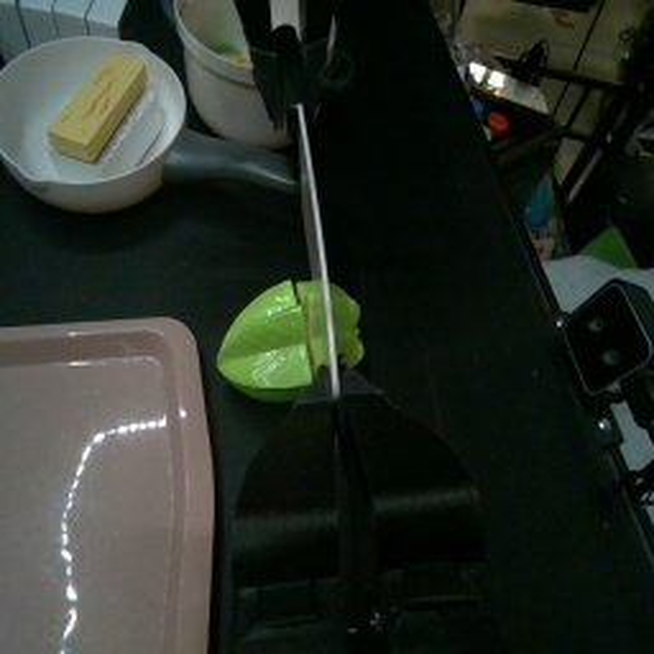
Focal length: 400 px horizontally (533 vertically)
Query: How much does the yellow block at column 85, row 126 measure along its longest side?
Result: ~7.3 cm.
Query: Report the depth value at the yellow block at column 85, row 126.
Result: ~23.8 cm.
